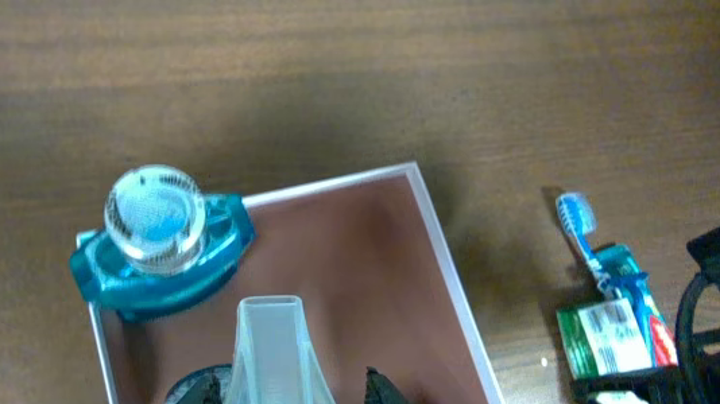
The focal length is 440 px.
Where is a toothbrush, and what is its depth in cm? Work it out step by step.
Location: (576, 217)
Endpoints: (568, 193), (602, 294)
Size in the image = sqrt((602 - 568)^2 + (294 - 193)^2) = 107 px
Physical size: about 9.0 cm
Distance = focal length * physical size / size in the image = 440 * 9.0 / 107 = 37.0 cm
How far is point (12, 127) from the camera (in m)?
0.308
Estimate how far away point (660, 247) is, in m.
0.404
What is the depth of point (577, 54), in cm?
44.2
